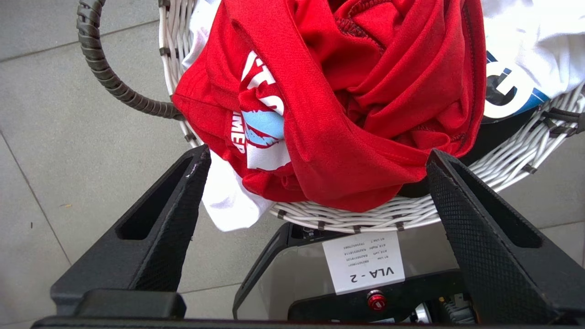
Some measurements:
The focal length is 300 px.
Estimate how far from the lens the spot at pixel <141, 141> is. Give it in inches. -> 25.7 in
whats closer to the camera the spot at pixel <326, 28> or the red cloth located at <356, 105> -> the spot at pixel <326, 28>
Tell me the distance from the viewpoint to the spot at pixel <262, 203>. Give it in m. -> 0.284 m
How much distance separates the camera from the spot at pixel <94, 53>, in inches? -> 7.9 in
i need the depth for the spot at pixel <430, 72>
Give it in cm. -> 18.3 cm
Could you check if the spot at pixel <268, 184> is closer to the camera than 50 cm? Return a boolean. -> true
